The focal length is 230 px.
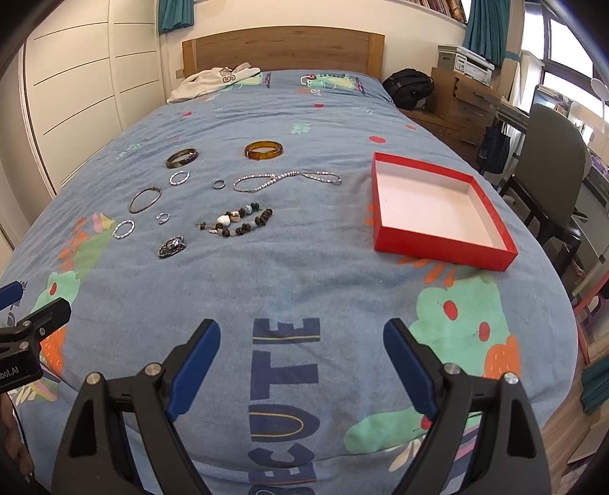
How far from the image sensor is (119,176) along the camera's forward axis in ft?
1.32

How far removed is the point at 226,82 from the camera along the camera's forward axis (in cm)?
108.0

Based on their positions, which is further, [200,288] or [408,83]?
[408,83]

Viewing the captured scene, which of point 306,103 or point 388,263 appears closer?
point 388,263

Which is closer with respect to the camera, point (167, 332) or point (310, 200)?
point (167, 332)

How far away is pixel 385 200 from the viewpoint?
333 millimetres

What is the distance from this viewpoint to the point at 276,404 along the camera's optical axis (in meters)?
0.16

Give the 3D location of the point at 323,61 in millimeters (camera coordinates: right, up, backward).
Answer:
(168, 1448, -1282)

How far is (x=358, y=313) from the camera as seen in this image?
21.1 centimetres

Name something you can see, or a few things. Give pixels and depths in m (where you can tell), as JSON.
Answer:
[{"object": "beaded bracelet", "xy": [236, 217]}, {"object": "bedspread", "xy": [304, 274], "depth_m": 0.238}, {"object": "silver chain", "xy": [274, 181]}, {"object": "dark bangle", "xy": [181, 158]}, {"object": "amber bangle", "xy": [263, 150]}, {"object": "red box", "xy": [441, 249], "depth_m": 0.237}]

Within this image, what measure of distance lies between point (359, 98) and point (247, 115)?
696 millimetres

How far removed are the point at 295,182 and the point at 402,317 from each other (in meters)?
0.25

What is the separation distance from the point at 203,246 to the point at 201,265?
2.9cm

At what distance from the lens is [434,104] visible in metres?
1.35

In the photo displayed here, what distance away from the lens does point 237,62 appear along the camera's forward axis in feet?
4.20

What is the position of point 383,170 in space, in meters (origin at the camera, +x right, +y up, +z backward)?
(0.147, 0.153, -0.377)

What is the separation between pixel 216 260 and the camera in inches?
9.85

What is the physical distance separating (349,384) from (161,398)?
0.15 metres
